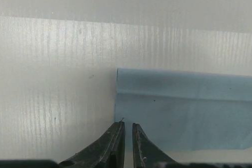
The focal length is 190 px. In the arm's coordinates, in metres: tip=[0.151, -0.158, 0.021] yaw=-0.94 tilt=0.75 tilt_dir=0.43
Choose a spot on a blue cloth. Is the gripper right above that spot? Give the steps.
Blue cloth: pixel (191, 113)
Spot straight below the gripper: (122, 120)
Offset right in the picture ~ 0.060 m
Offset up in the picture ~ 0.004 m
Picture right, in the arm's axes = (cos(yaw), sin(yaw)) = (cos(-0.94), sin(-0.94)) = (0.590, -0.808)
Picture up, in the arm's axes = (-sin(yaw), cos(yaw)) = (0.808, 0.590)
Move = offset right * picture right + offset up * picture up = 0.060 * (0.590, -0.808) + 0.004 * (0.808, 0.590) = (0.039, -0.046) m
New position = tip + move = (0.151, -0.158) + (0.039, -0.046) = (0.190, -0.204) m
Distance to move = sqrt(0.039**2 + (-0.046)**2) = 0.060 m
Lined up (within 0.02 m)? 0.060 >= 0.02, so no
